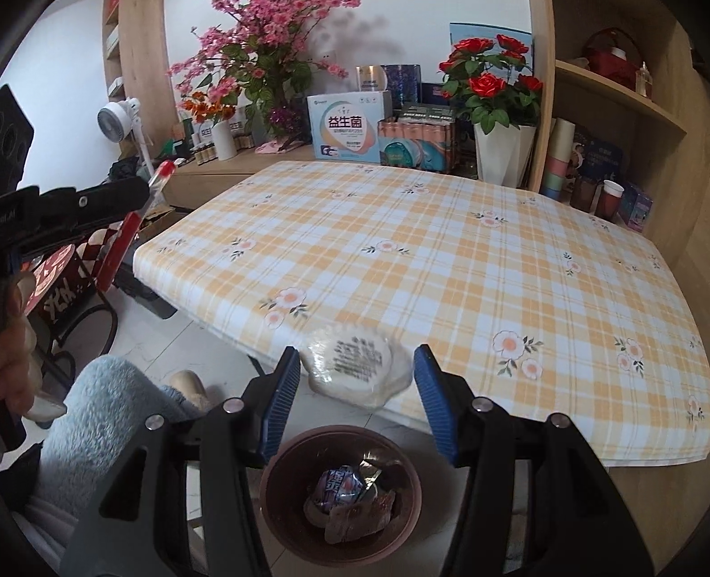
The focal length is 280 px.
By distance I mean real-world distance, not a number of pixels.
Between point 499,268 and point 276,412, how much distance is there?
1.223 feet

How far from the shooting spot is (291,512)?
0.40 metres

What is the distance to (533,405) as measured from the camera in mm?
212

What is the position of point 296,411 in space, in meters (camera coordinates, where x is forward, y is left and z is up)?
(0.721, 0.165, -0.349)

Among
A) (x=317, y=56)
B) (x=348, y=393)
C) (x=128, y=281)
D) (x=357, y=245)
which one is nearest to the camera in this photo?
(x=348, y=393)

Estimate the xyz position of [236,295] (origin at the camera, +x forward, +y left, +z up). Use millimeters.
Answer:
(359, 164, -9)

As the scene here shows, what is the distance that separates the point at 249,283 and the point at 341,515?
0.49 m

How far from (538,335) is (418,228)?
0.858 feet

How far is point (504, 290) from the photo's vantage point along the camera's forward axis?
0.33m

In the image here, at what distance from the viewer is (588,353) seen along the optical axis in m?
0.24

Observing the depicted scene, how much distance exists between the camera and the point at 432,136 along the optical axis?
609mm

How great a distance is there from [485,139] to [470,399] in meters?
0.69

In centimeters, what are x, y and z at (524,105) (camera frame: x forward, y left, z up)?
(42.7, -37.6, 40.6)

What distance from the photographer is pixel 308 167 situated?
0.75 m

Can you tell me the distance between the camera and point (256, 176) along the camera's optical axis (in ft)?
2.42

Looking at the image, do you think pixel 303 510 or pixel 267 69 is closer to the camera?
pixel 303 510

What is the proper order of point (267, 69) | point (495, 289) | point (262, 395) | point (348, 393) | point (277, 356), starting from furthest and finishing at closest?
1. point (267, 69)
2. point (495, 289)
3. point (277, 356)
4. point (348, 393)
5. point (262, 395)

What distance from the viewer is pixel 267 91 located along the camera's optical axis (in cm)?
90.7

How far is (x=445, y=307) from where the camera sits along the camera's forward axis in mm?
317

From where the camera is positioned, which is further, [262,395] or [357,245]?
[357,245]

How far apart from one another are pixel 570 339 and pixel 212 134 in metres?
1.47

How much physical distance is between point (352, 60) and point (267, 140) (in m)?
0.59

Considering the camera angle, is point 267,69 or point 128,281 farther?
point 128,281
